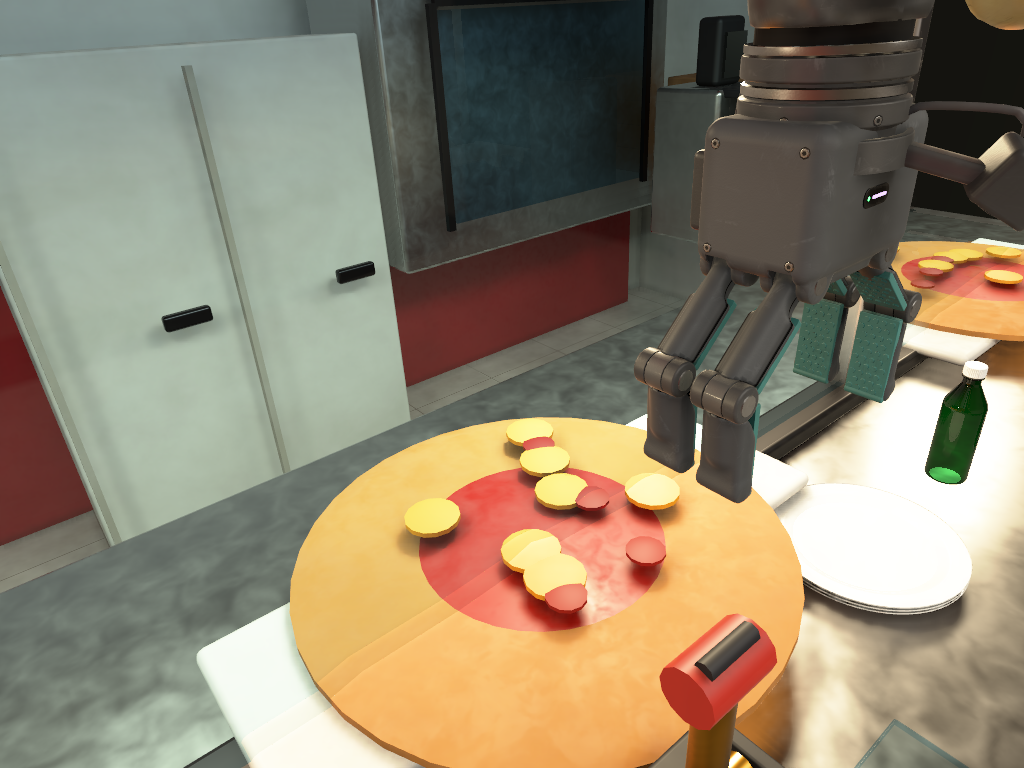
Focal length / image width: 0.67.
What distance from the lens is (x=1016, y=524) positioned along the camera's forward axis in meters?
1.021

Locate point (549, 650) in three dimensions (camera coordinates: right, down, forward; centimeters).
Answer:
(4.1, 29.3, 76.7)

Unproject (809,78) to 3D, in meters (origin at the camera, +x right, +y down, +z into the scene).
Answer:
(0.106, -0.109, 0.248)

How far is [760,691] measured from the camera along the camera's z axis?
720 mm

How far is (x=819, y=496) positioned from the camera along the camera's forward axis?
106.8 centimetres

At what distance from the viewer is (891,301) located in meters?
0.334

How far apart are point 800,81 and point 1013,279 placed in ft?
5.551

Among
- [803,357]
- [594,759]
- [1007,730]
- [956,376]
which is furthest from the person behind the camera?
[956,376]

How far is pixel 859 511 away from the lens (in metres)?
1.042

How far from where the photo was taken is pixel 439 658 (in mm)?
766

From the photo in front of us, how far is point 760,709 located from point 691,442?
60.8 cm

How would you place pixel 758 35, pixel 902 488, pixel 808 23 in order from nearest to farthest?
1. pixel 808 23
2. pixel 758 35
3. pixel 902 488

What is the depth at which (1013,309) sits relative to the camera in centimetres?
150.6

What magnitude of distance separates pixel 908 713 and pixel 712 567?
25.0cm

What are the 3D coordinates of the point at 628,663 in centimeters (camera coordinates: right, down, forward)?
(12.5, 29.9, 74.7)

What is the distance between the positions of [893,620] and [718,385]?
784 mm

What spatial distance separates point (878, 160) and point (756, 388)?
9.4 cm

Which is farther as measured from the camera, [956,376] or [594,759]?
[956,376]

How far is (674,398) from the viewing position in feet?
0.973

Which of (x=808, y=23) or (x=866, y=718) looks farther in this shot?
(x=866, y=718)

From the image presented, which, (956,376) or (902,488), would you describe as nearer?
(902,488)

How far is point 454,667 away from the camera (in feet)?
2.476

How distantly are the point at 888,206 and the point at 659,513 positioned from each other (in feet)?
2.387
